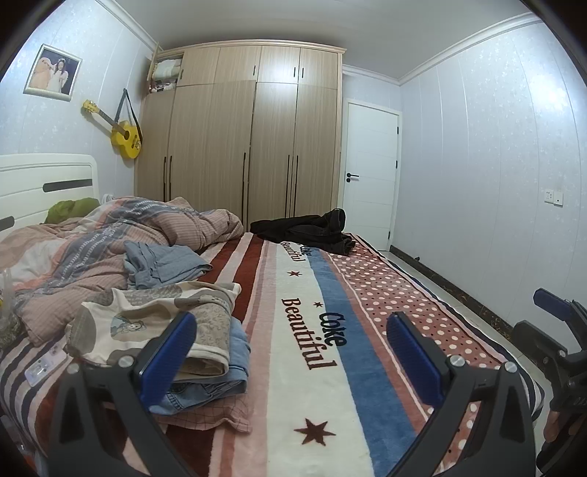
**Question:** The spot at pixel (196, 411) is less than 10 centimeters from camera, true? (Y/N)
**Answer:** N

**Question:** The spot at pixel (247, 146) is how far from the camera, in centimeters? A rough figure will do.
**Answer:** Close to 196 centimeters.

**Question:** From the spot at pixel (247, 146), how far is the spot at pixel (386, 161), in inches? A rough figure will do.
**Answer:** Straight line: 72 inches.

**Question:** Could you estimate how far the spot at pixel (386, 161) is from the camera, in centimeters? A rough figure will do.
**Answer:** 267 centimeters or so.

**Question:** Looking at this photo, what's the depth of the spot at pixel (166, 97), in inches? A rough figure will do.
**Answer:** It's about 67 inches away.

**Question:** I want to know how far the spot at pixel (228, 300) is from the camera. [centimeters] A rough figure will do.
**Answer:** About 34 centimeters from the camera.

